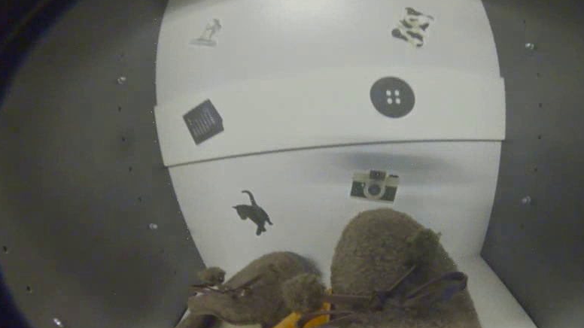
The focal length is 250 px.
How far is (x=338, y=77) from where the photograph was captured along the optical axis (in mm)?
201

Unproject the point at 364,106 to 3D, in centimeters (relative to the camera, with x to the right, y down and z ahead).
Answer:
(6.0, -5.9, 20.2)

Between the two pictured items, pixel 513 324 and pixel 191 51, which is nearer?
pixel 513 324

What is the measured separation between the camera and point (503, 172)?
0.597ft

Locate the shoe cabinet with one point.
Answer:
(77, 208)

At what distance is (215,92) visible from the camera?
0.722 ft

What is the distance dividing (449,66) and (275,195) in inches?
8.64

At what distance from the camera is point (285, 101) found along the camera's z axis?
8.36 inches

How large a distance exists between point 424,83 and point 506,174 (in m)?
0.132

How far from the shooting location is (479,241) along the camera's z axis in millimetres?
213

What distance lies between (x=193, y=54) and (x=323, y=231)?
0.822 ft

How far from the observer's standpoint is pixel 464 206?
0.677 feet

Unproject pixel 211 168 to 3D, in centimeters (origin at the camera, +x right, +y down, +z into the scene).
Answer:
(-8.2, 0.3, 24.0)

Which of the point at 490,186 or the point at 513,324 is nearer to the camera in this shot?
the point at 513,324

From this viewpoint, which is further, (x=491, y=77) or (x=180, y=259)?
(x=180, y=259)

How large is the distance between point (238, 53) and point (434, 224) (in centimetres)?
27.8

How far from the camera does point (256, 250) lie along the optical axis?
0.855ft

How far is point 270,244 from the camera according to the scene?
0.255 metres
